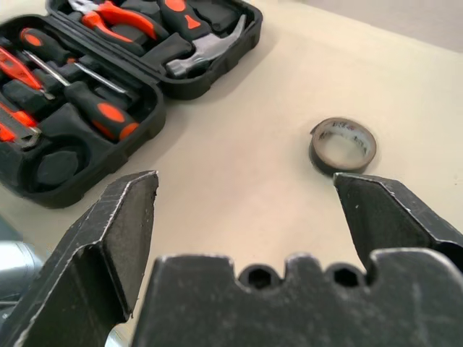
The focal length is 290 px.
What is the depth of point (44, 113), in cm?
26.9
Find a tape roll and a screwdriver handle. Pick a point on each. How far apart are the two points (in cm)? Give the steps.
Tape roll: pixel (349, 129), depth ≈ 23.6 cm
Screwdriver handle: pixel (113, 122), depth ≈ 24.1 cm
Gap across the image ≈ 19.7 cm
Depth gap = 24.1 - 23.6 = 0.5 cm
Distance = sqrt(gap across the image^2 + depth gap^2) = sqrt(19.7^2 + 0.5^2) = 19.7 cm
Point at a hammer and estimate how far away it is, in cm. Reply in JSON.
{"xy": [179, 14], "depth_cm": 30.8}
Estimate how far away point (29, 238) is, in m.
0.217
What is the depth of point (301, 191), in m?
0.225
